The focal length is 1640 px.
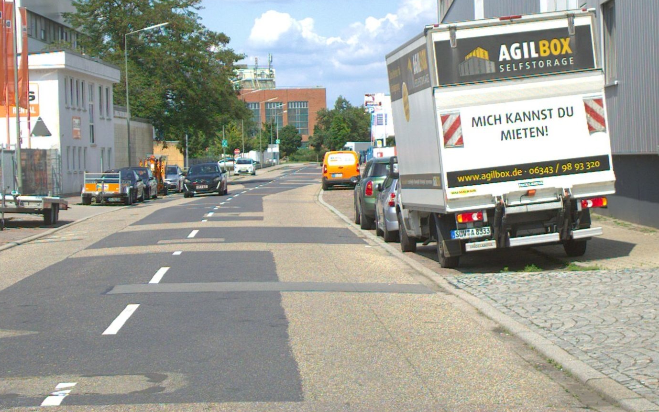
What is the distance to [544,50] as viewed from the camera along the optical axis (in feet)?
70.0

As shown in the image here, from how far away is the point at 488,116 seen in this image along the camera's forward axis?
837 inches

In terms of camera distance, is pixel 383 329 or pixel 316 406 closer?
pixel 316 406

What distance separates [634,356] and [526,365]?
2.64 feet

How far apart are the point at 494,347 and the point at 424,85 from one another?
1008 centimetres

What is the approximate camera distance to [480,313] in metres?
16.7

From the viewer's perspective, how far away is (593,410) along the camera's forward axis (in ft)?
34.0

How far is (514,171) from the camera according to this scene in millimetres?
21291

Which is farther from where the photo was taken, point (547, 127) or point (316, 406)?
point (547, 127)

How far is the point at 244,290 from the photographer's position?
1874cm

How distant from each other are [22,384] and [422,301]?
692cm

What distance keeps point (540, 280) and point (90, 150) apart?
183ft

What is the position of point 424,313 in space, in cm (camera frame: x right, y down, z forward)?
(94, 106, 1635)

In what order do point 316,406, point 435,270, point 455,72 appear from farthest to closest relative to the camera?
point 435,270, point 455,72, point 316,406

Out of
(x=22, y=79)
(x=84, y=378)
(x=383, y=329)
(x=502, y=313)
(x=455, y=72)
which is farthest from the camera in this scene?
(x=22, y=79)

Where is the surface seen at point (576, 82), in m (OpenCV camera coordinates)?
(3.21, -1.59, 21.37)

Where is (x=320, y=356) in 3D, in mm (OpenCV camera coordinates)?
(-69, 1142, 12544)

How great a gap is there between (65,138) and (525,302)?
5485 cm

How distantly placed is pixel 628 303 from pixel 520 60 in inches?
235

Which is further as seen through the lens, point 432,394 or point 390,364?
point 390,364

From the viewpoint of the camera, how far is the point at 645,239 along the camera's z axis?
25.6m

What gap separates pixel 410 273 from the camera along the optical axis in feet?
73.3

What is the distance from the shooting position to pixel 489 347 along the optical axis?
13576mm
